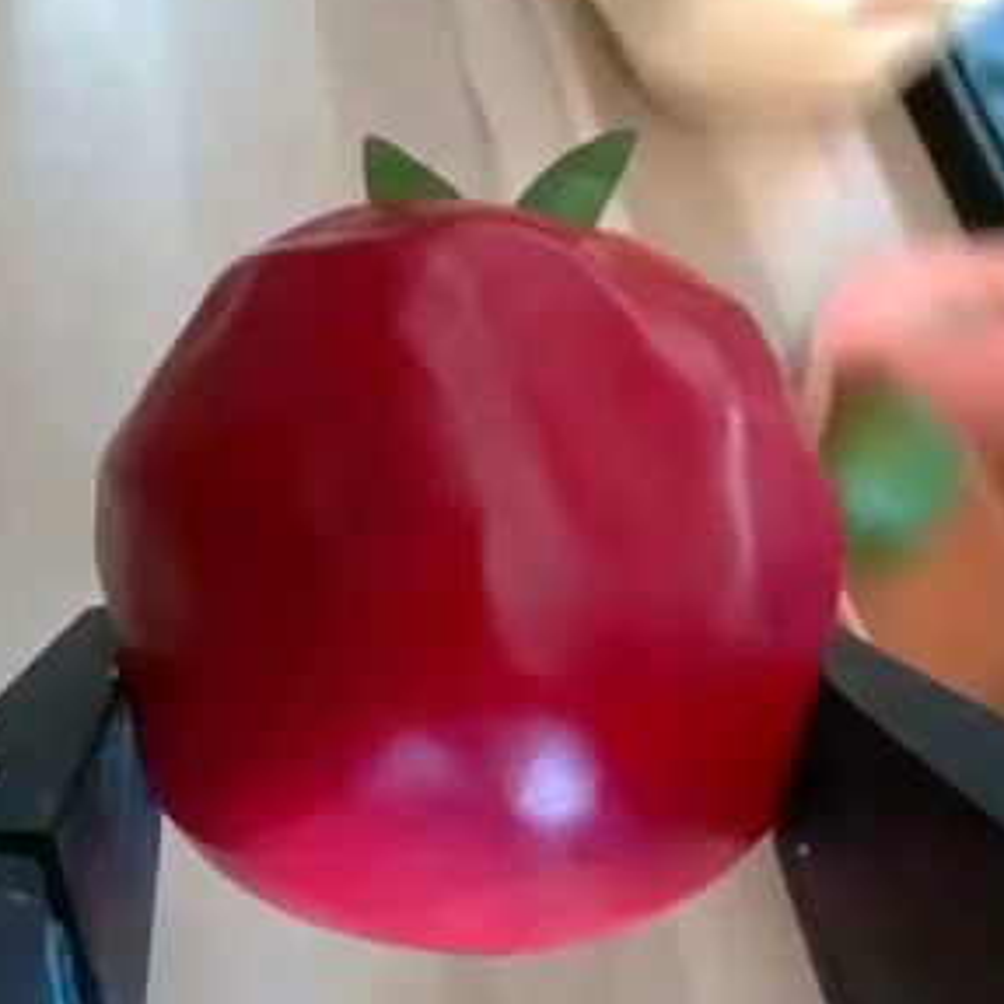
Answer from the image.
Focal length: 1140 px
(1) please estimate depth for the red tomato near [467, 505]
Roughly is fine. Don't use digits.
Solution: eight centimetres
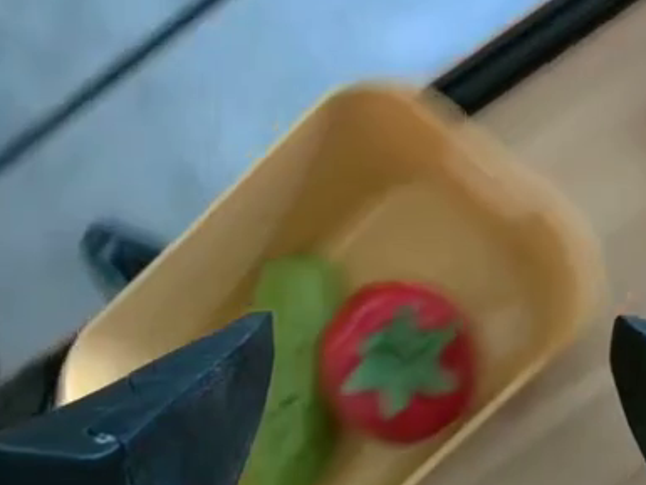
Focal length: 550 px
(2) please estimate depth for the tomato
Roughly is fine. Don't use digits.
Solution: twenty-two centimetres
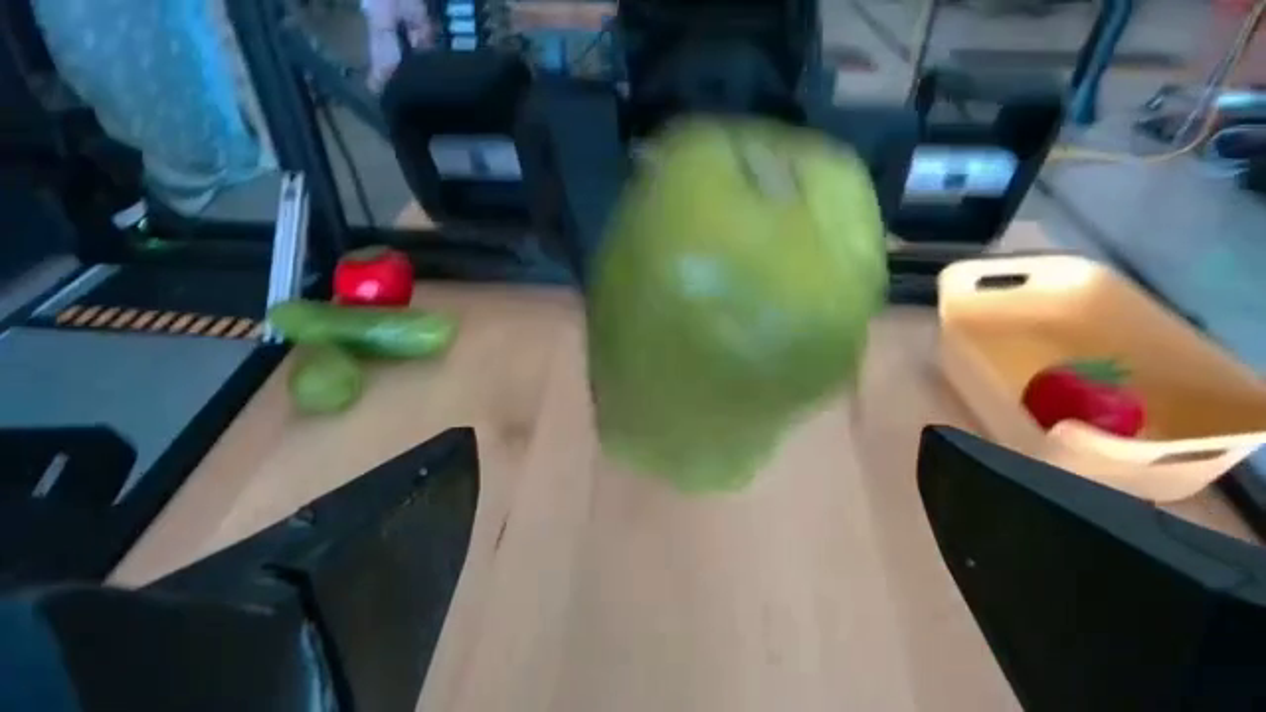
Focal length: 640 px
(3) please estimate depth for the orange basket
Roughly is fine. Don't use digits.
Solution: fifty-five centimetres
